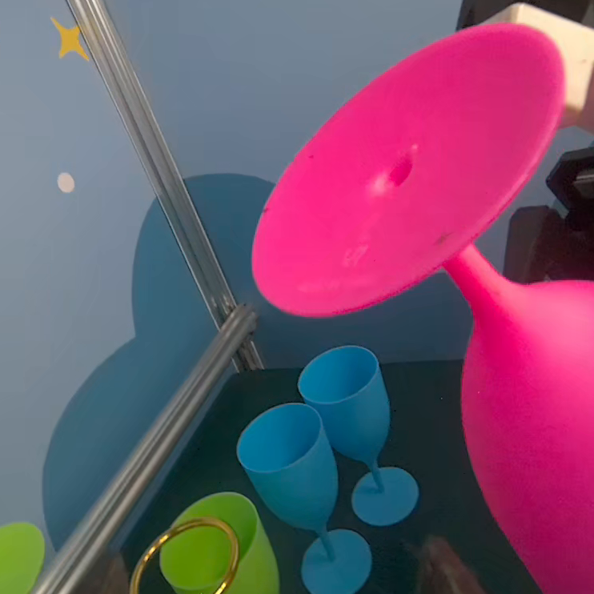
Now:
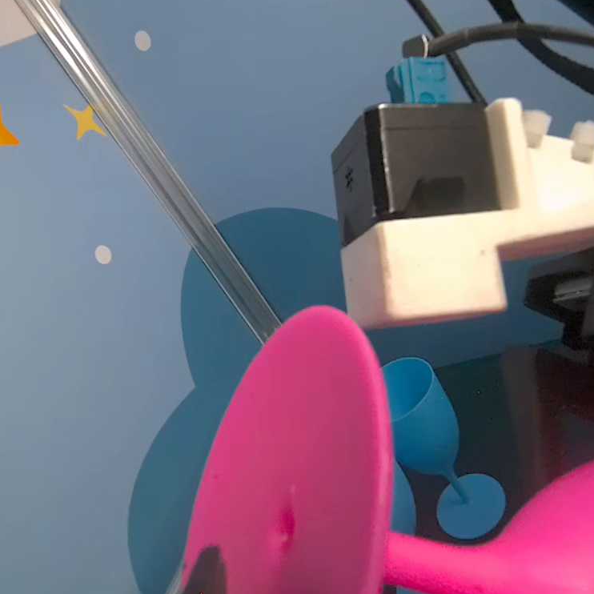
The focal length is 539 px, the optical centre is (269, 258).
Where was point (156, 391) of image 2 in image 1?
[96, 331]
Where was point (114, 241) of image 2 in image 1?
[77, 171]
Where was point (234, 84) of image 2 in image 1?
[231, 42]
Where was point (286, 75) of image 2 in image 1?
[286, 46]
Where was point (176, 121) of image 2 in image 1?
[164, 65]
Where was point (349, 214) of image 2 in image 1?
moved
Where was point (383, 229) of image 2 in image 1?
moved
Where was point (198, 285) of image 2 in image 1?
[155, 236]
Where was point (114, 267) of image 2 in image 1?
[75, 198]
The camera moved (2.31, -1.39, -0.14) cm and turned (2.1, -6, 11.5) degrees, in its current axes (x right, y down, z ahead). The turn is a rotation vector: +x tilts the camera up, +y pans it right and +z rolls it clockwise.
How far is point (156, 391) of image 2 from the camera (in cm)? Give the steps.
Same point in image 1: (96, 331)
Lens distortion: small, but non-square pixels can throw off triangulation
Depth by eye ~ 72.0 cm
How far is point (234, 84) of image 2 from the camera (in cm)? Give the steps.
Same point in image 1: (231, 42)
Lens distortion: small, but non-square pixels can throw off triangulation
Depth by eye ~ 72.2 cm
